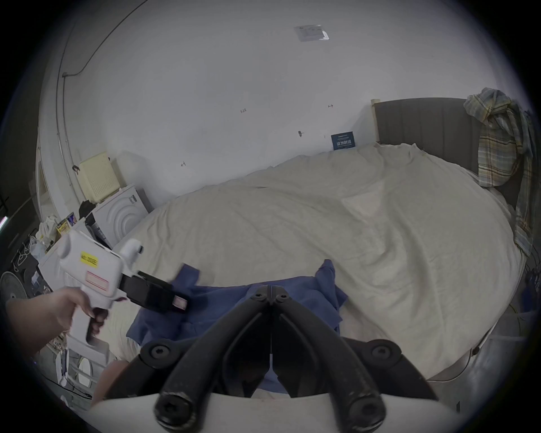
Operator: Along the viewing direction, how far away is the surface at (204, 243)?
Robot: 46.9 centimeters.
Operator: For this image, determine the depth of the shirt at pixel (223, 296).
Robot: 27.7 centimeters.
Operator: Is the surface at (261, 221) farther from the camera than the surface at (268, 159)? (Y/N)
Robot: N.
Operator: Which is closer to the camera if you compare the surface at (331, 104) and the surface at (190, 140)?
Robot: The surface at (331, 104).
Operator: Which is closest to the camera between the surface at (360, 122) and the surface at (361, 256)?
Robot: The surface at (361, 256).
